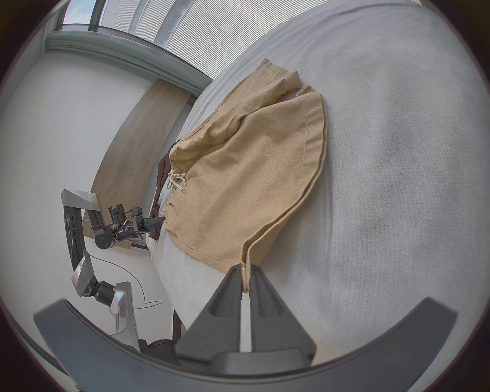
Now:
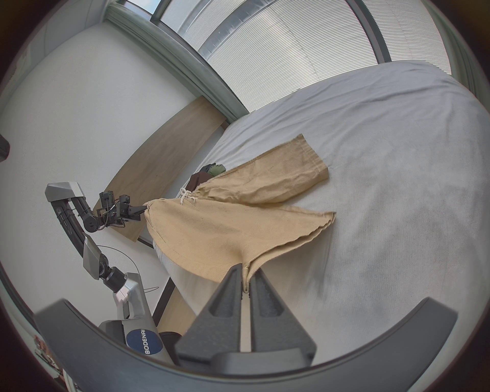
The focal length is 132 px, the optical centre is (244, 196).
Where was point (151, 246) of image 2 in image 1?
[146, 247]
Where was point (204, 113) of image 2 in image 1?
[166, 95]
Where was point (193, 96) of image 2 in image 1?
[150, 82]
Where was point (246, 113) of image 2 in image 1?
[211, 81]
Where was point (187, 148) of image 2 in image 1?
[156, 136]
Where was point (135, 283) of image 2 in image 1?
[123, 293]
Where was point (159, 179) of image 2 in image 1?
[135, 177]
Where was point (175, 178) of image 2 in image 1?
[151, 171]
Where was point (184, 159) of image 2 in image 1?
[155, 149]
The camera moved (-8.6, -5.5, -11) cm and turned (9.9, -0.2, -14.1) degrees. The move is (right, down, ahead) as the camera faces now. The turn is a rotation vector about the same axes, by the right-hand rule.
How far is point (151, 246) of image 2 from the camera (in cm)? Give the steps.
Same point in image 1: (146, 247)
Lens distortion: too large to triangulate
Depth ≈ 84.6 cm
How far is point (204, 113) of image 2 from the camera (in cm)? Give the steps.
Same point in image 1: (166, 95)
Lens distortion: too large to triangulate
Depth ≈ 122.7 cm
